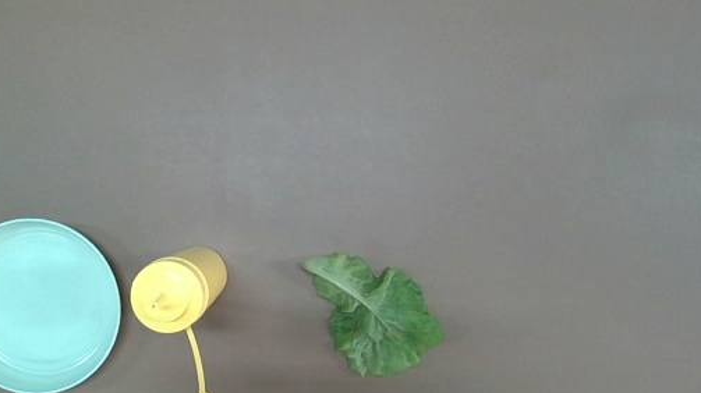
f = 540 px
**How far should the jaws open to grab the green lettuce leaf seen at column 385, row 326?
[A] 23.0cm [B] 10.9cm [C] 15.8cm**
B

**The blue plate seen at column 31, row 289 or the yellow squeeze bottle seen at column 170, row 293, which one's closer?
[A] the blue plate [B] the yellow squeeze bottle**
B

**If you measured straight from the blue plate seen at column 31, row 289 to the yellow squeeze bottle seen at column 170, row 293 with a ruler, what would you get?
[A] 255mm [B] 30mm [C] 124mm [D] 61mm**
A

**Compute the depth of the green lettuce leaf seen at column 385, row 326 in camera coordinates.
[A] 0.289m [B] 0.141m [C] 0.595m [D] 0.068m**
C

